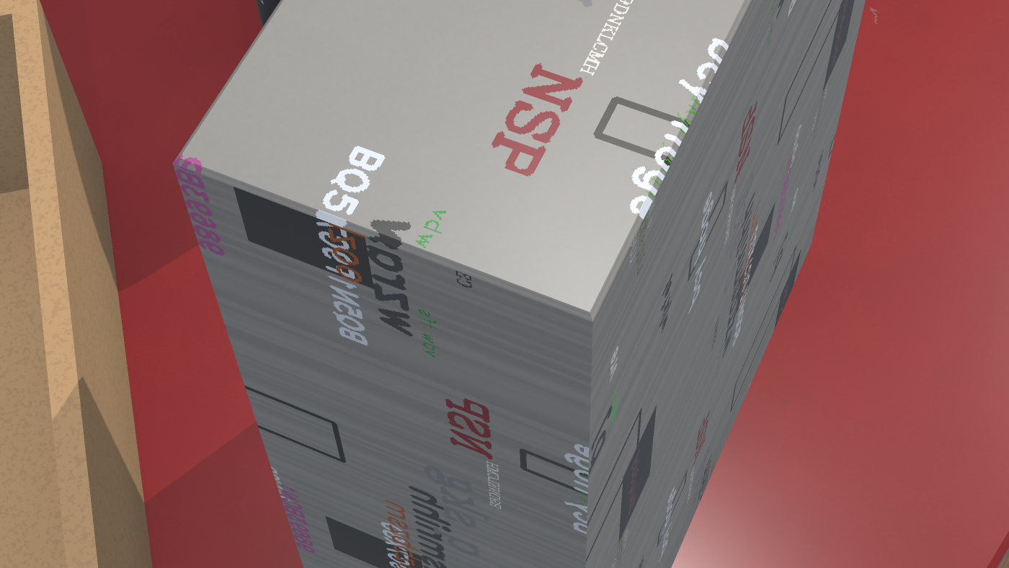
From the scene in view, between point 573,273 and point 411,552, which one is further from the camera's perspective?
point 411,552

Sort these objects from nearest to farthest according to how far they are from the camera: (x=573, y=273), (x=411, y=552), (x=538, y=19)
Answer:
(x=573, y=273) < (x=538, y=19) < (x=411, y=552)

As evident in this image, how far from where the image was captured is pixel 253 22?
53.6 cm

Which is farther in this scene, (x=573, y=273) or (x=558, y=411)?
(x=558, y=411)

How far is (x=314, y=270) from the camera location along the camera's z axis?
25.7cm

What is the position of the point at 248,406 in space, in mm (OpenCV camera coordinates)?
(-67, 32, 470)

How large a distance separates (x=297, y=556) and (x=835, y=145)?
190mm

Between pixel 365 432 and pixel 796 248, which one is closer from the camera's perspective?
pixel 365 432

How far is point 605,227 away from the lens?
0.240 meters

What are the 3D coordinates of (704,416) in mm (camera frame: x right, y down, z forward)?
(44, 29, 394)

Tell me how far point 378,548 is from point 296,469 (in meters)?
0.027

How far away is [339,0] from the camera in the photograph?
262 mm

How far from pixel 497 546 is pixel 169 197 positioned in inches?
8.74

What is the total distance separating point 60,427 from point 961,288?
240mm

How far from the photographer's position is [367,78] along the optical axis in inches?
10.01

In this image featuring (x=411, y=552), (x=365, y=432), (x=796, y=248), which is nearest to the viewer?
(x=365, y=432)

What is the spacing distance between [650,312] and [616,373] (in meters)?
0.014

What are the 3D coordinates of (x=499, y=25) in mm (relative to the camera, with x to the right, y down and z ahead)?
(-1, -37, 259)

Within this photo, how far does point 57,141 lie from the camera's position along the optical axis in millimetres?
432

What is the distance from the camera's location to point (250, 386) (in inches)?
11.98

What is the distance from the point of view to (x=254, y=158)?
24.8 cm

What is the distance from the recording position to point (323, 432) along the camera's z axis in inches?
12.08

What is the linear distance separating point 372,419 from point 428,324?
0.139 ft
